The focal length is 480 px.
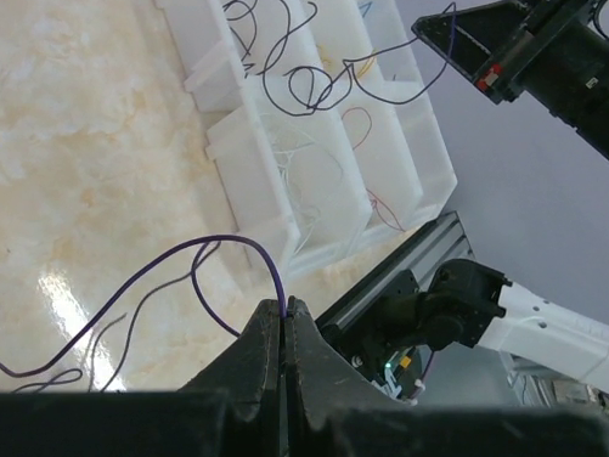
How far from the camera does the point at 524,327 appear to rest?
1.559 ft

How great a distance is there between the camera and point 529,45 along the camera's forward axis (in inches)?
13.91

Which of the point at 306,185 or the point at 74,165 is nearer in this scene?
the point at 74,165

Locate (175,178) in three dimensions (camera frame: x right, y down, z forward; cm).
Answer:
(-12.0, -4.7, 43.9)

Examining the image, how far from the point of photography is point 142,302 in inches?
15.11

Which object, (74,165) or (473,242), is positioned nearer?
(74,165)

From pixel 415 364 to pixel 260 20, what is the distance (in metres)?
0.468

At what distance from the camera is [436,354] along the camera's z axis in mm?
678

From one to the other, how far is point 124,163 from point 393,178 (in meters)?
0.334

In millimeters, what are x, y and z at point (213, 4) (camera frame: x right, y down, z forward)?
(-81, -199, 424)

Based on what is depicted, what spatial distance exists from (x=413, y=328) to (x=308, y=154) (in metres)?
0.229

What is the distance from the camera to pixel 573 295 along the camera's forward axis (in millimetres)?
775

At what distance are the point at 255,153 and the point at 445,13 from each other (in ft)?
0.642

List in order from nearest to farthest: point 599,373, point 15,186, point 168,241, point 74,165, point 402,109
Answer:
point 15,186
point 74,165
point 168,241
point 599,373
point 402,109

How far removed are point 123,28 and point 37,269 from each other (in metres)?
0.243

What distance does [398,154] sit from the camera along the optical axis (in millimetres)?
597

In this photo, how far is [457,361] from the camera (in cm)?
71.4

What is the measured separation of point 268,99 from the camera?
1.478 feet

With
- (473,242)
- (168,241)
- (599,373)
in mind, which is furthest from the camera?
(473,242)

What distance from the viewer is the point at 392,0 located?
686 millimetres

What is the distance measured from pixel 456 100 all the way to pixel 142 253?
1.877ft

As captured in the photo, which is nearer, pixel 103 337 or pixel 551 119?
pixel 103 337

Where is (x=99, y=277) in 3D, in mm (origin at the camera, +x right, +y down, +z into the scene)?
(-161, 39, 363)
